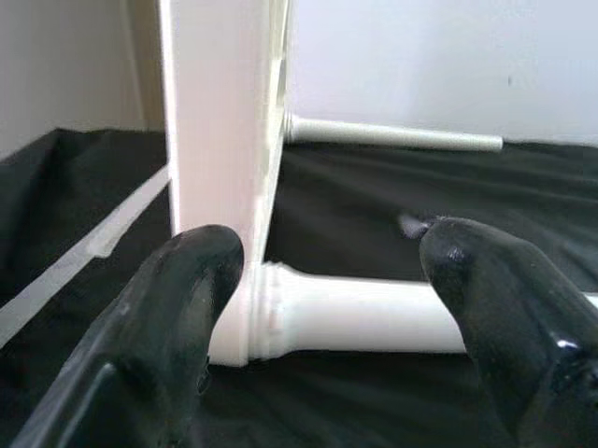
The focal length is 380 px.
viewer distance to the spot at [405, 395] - 18.0 centimetres
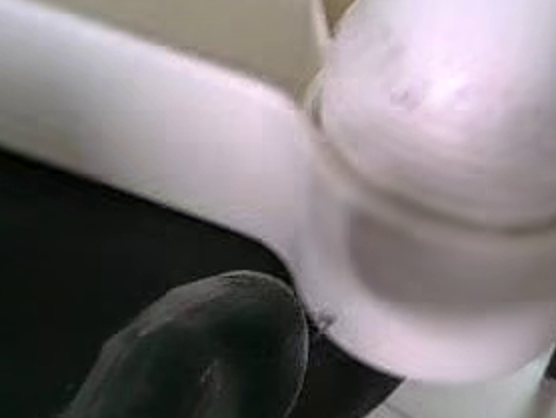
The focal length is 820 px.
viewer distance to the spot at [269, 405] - 9.4 centimetres
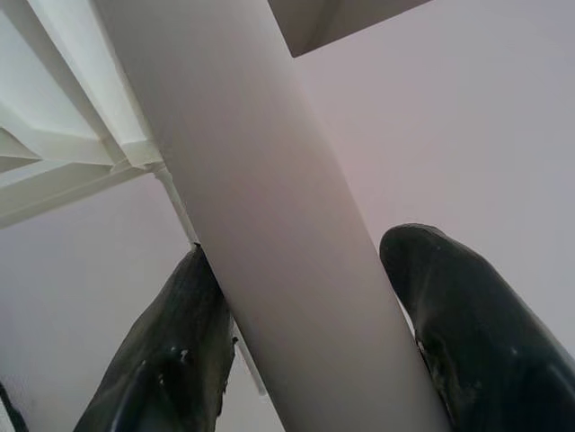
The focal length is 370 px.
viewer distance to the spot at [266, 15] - 7.6 centimetres
